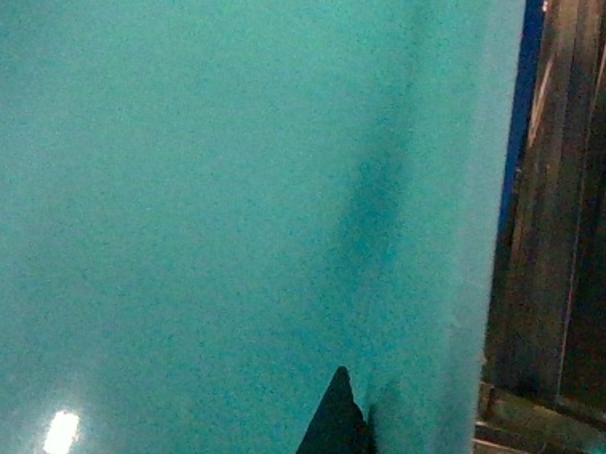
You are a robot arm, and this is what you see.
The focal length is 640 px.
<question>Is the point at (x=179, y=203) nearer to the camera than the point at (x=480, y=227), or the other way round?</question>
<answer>the point at (x=480, y=227)</answer>
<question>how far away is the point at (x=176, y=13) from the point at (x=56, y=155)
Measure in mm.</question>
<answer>51 mm</answer>
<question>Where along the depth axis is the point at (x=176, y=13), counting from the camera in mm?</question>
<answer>181 mm</answer>
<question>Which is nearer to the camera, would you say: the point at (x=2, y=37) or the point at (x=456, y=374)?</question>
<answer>the point at (x=456, y=374)</answer>
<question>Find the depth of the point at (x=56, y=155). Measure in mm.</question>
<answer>174 mm</answer>
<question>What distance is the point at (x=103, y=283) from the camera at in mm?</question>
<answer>166 mm</answer>
